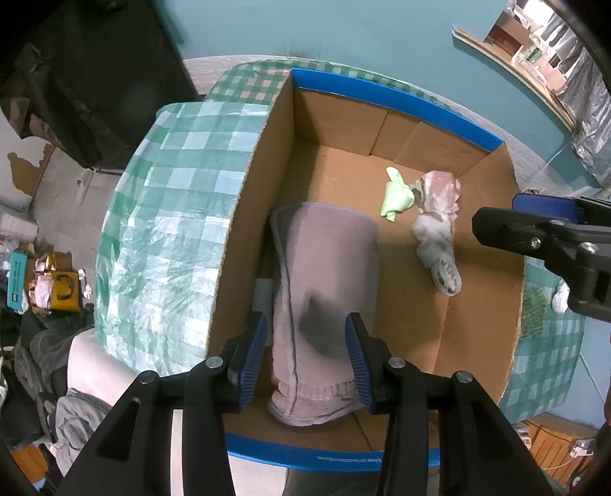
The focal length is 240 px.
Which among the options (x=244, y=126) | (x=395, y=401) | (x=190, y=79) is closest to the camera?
(x=395, y=401)

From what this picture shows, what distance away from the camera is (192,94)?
859mm

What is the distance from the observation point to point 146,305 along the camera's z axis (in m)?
0.229

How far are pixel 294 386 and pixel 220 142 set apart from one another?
11.43 inches

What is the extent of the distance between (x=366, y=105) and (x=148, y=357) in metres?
0.367

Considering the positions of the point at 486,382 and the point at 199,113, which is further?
the point at 199,113

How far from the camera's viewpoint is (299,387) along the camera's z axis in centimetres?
17.2

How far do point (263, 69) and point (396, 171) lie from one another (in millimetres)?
797

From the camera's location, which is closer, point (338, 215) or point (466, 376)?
point (466, 376)

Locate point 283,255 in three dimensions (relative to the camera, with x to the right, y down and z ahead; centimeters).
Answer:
(-1.9, -0.2, 21.5)

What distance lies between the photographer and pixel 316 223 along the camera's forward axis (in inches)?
8.73

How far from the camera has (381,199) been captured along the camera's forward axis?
0.836 ft

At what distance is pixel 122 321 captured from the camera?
8.72 inches

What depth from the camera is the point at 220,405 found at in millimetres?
61

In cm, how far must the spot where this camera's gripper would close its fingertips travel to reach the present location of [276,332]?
7.6

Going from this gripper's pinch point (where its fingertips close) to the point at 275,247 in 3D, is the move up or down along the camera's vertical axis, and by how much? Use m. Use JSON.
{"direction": "up", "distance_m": 0.043}

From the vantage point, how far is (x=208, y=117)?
0.273 metres

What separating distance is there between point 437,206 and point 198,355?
31.3cm

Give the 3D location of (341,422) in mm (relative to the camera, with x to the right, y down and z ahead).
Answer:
(36, 157, 179)

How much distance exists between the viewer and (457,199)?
24.1 centimetres

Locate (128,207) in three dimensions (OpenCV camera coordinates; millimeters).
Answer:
(-237, -66, 246)

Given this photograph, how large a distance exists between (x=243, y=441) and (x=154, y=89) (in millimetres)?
1077

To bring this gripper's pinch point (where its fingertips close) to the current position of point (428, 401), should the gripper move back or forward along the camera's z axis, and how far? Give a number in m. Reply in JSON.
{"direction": "back", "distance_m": 0.071}

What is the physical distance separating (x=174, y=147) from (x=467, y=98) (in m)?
0.977

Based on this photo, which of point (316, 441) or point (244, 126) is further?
point (244, 126)

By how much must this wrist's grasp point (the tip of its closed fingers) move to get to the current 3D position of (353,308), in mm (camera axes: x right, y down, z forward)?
(41, 8, 57)

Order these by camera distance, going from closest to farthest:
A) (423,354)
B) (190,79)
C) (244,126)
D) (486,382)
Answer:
(486,382)
(423,354)
(244,126)
(190,79)
